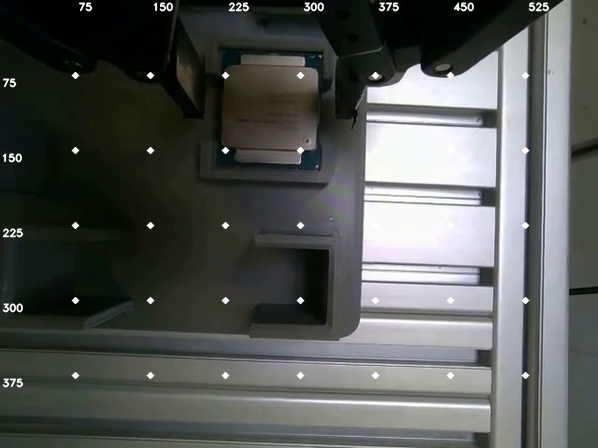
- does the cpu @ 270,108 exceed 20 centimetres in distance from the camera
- No.
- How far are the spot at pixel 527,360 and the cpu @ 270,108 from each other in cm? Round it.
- 17 centimetres.
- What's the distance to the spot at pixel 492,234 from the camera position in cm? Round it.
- 18 centimetres.
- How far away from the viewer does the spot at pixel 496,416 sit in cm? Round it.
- 18 centimetres.
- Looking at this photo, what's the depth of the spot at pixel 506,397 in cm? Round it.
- 18 centimetres.
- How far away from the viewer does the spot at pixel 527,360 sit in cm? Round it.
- 18 centimetres.
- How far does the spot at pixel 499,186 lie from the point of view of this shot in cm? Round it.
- 18 centimetres.
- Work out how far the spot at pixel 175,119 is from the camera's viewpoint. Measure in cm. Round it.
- 18 centimetres.
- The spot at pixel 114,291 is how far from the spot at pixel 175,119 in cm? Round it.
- 9 centimetres.
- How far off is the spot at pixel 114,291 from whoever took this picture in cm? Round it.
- 17 centimetres.
